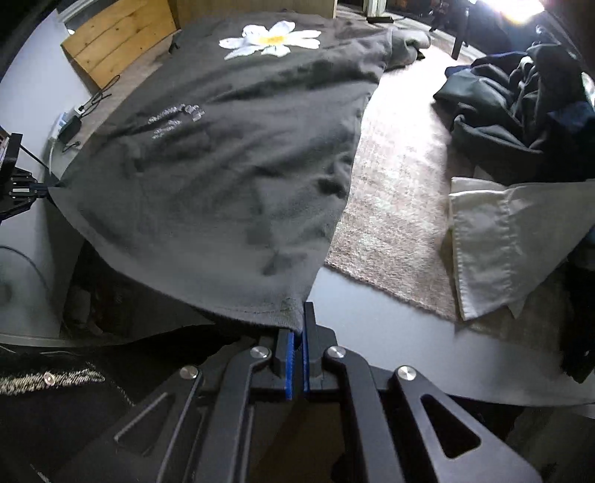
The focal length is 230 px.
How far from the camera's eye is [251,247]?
0.573 ft

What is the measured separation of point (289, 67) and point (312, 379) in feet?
1.096

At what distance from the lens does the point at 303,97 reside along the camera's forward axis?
9.12 inches

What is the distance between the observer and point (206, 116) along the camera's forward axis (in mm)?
218

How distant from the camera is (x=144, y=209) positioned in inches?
7.42

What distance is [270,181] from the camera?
0.642ft

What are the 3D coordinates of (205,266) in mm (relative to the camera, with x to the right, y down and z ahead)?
(-70, 15, 164)

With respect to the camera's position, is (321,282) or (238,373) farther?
(321,282)

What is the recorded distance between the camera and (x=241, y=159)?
0.660 feet

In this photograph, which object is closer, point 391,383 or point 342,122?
point 391,383

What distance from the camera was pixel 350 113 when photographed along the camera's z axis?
0.220 meters

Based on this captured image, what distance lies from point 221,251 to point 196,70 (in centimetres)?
32.8

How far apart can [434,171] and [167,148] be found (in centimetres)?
29.0

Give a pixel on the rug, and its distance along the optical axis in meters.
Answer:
(394, 193), 0.196 meters

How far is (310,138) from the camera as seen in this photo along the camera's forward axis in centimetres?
20.8

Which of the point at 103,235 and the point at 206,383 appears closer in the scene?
the point at 206,383

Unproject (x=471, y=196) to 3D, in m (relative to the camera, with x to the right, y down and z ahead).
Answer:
(0.152, -0.043, 0.155)

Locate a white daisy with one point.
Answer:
(269, 39)

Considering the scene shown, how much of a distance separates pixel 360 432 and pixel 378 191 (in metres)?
0.192
